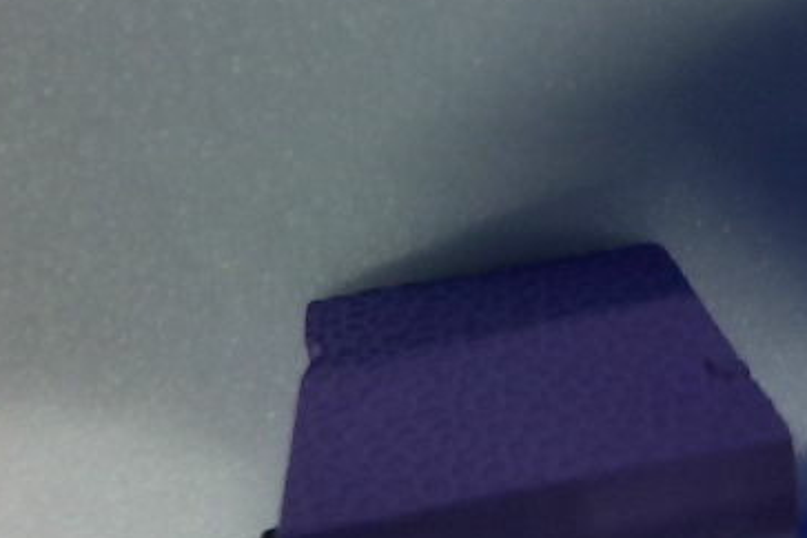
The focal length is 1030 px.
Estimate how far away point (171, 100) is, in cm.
16.5
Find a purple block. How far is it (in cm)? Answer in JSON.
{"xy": [537, 516], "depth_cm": 12.9}
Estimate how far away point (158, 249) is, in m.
0.172
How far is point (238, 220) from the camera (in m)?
0.173
